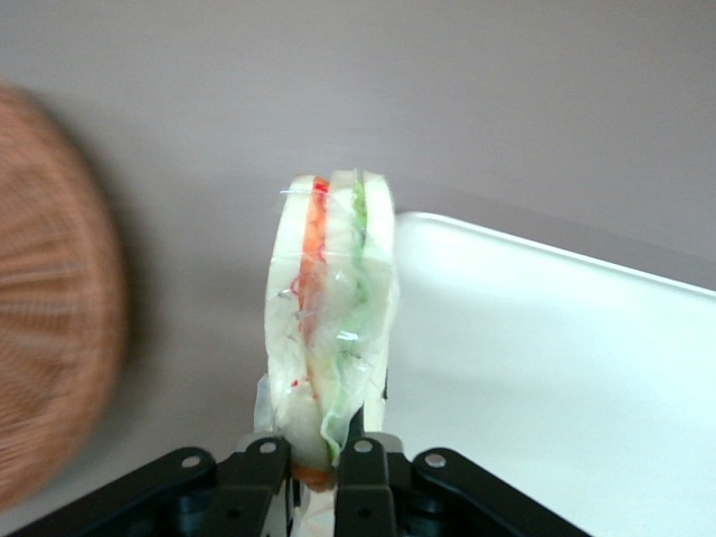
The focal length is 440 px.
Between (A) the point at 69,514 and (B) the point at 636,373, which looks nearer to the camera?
(A) the point at 69,514

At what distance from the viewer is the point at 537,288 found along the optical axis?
0.295m

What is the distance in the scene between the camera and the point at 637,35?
0.919ft

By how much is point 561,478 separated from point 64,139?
412 mm

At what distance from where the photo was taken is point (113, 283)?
247mm

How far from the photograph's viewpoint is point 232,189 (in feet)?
0.939

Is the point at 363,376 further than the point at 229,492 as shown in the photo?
Yes

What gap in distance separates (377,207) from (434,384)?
188 millimetres

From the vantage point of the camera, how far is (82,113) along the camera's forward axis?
27.9cm

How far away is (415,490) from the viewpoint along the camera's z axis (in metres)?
0.106

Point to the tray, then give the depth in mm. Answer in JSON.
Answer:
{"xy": [559, 370], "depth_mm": 302}

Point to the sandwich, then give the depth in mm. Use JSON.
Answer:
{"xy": [330, 303], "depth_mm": 133}

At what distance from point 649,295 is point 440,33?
0.226 metres

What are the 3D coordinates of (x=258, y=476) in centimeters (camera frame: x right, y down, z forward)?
(-2.4, 4.8, 10.3)

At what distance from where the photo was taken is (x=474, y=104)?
0.283 metres

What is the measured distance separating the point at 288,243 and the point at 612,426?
0.944 ft

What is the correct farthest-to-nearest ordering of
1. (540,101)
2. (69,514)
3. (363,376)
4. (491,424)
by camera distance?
(491,424), (540,101), (363,376), (69,514)

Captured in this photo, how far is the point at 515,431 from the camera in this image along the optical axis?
0.306 meters

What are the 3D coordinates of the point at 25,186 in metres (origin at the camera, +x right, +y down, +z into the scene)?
(-0.210, -0.055, 0.269)

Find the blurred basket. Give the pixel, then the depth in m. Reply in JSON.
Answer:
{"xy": [50, 303], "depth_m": 0.279}
